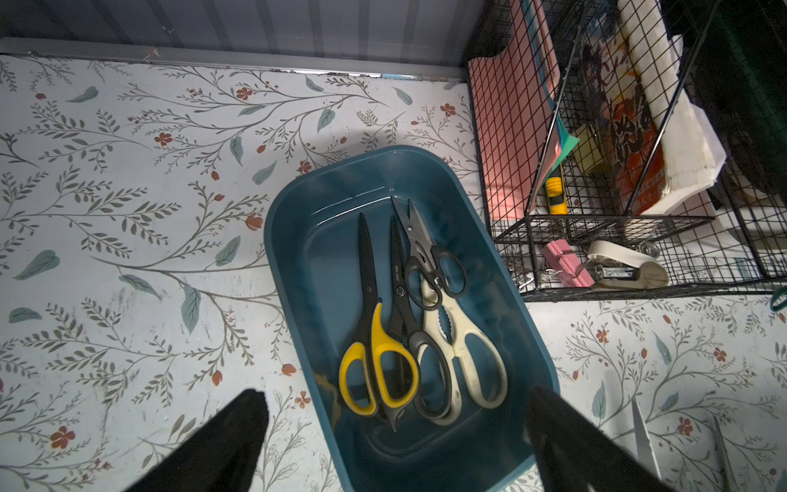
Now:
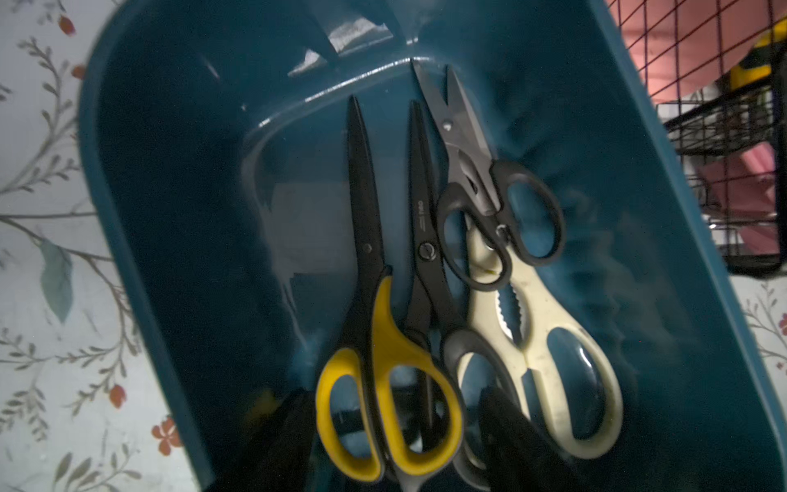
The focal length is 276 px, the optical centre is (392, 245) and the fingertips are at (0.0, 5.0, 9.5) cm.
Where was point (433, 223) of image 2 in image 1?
[403, 277]
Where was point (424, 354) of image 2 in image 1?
[399, 343]
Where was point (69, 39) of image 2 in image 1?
[215, 182]
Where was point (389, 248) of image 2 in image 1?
[380, 289]
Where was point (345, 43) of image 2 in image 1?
[361, 190]
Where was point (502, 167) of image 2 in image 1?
[436, 249]
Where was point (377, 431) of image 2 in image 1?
[374, 387]
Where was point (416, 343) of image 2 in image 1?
[395, 339]
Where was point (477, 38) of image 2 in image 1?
[422, 190]
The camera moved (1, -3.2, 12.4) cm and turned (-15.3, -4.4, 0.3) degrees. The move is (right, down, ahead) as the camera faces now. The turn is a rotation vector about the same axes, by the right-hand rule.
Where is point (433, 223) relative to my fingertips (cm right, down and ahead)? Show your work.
In image 1: (403, 277)
Lens distortion: small, but non-square pixels can throw off triangulation
Estimated depth ≈ 13.9 cm
Right of the camera = (x - centre x) · depth / focal length = (433 - 392) · 13.9 / 276 = 2.1 cm
Down from the camera = (y - centre y) · depth / focal length = (223 - 245) · 13.9 / 276 = -1.1 cm
Offset = (right, down, depth) - fingertips = (2.1, -1.1, 13.9) - (0.0, 5.0, 9.5) = (2.1, -6.1, 4.4) cm
Would closing now pinch that exact spot? no
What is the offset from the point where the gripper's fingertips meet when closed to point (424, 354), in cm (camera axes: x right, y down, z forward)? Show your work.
In image 1: (399, 343)
Lens distortion: small
With the camera's turn undone = (399, 343) rotated by (15.3, 4.4, -0.3) degrees = (420, 266)
Parallax in y = 266 - 354 = -88 px
Pixels from centre = 266 - 245 = 21 px
Depth = (focal length · move down - pixels from centre · move ahead) / parallax = (276 · (-3.2) - 21 · 12.4) / (-88) = (-883.2 - 260.4) / (-88) = -1143.6 / (-88) = 13.0 cm
Right of the camera ≈ 1.5 cm
Down from the camera ≈ 4.8 cm
Offset = (right, down, depth) - fingertips = (1.5, 4.8, 13.0) - (0.0, 5.0, 9.5) = (1.5, -0.2, 3.5) cm
Would closing now pinch that exact spot? no
